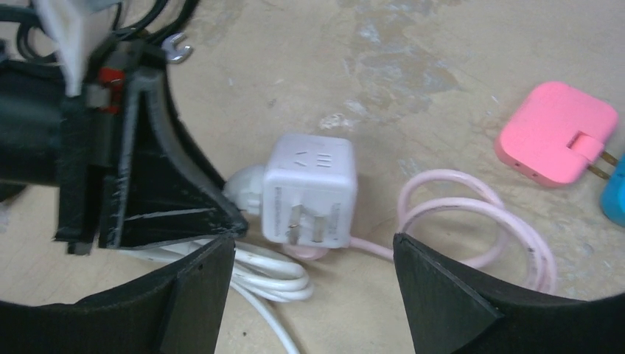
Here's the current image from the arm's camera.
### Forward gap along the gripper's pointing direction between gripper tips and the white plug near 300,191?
0.041 m

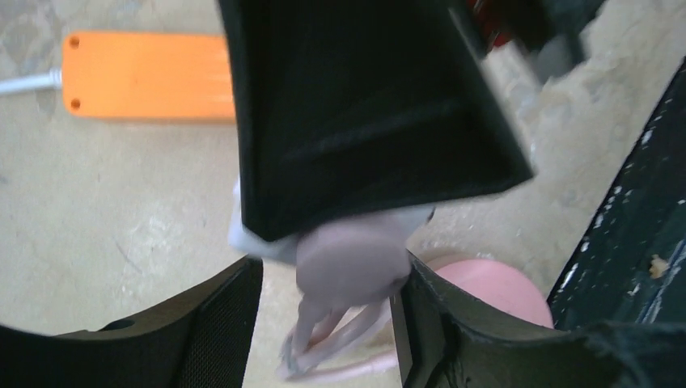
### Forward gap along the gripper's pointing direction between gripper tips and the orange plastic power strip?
0.109 m

